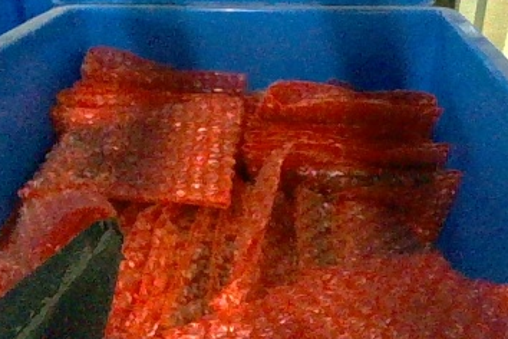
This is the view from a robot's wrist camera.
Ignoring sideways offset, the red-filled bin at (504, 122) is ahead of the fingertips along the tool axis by 19.9 cm.
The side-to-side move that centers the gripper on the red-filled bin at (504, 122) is 10.4 cm to the right.
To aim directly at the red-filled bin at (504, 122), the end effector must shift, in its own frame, down.
